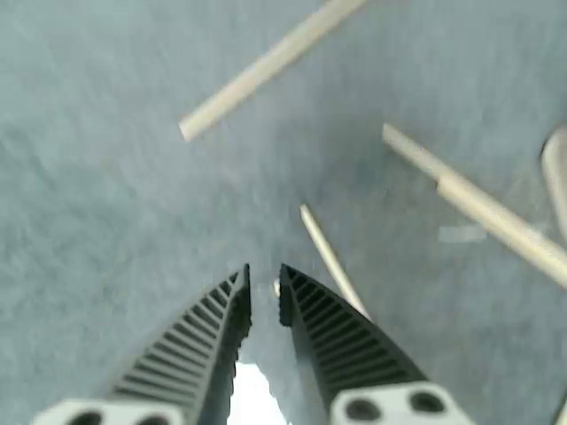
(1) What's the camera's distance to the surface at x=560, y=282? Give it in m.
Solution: 0.24 metres
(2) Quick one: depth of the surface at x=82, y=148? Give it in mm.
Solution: 254 millimetres
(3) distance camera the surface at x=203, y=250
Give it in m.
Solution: 0.25 metres
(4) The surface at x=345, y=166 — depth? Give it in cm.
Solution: 25 centimetres
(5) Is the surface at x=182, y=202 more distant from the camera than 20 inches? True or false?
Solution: False
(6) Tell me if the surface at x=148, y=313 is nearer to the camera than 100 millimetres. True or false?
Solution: False
